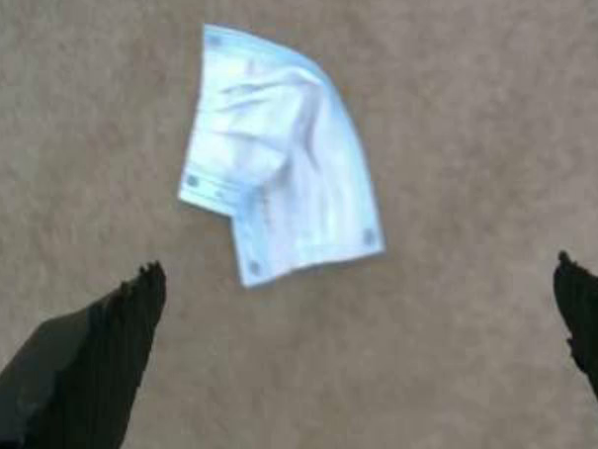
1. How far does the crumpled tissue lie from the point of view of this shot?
29.3 centimetres
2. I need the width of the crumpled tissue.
10.7 centimetres
